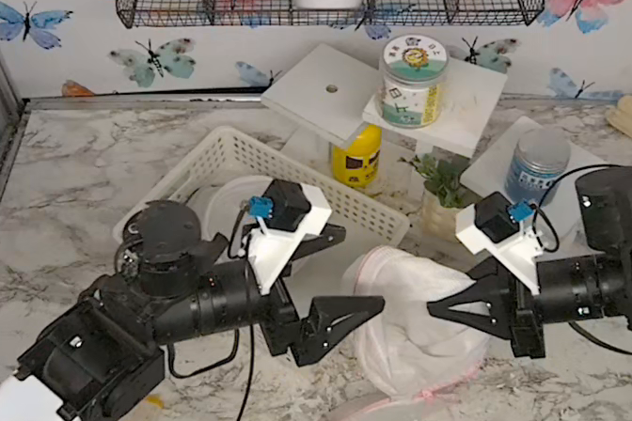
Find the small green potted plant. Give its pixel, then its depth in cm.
(442, 175), 100.9 cm
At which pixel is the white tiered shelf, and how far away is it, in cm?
(331, 94), 103.3 cm
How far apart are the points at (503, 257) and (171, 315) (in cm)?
28.1
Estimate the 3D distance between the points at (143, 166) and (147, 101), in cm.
17.6
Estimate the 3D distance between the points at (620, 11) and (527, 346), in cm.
72.2
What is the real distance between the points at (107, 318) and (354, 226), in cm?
54.5
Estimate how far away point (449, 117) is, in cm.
90.5
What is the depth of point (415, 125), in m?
0.884
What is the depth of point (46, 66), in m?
1.212
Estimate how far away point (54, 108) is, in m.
1.259
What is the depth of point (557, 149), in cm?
85.2
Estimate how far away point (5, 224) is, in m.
1.079
